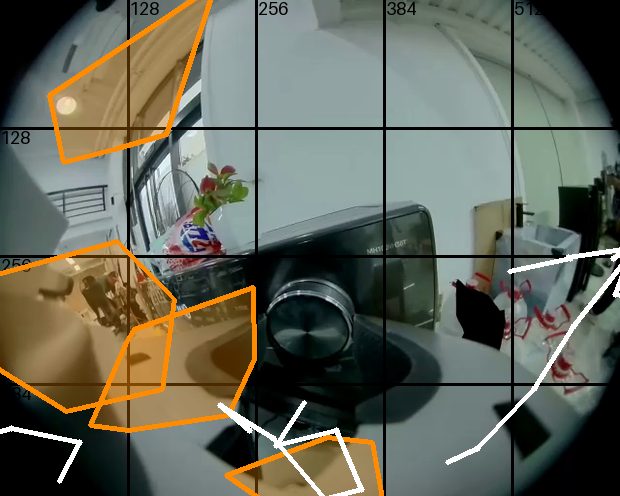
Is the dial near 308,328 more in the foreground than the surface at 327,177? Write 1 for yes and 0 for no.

1

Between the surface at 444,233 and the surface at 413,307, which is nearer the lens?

surface at 413,307

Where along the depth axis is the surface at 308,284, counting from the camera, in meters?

0.099

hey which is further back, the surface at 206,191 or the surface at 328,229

surface at 206,191

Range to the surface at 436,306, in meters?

0.092

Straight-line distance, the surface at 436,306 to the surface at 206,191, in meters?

0.326

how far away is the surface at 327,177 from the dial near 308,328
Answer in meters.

0.851

